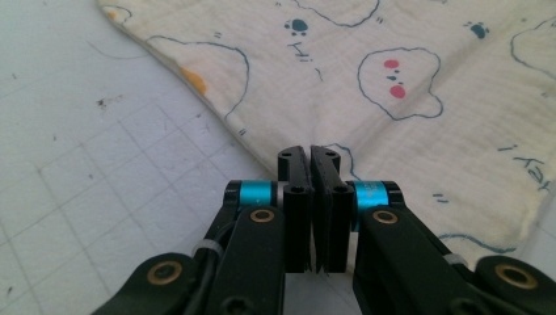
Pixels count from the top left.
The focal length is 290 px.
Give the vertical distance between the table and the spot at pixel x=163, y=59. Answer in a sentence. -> Its height is 0 millimetres.
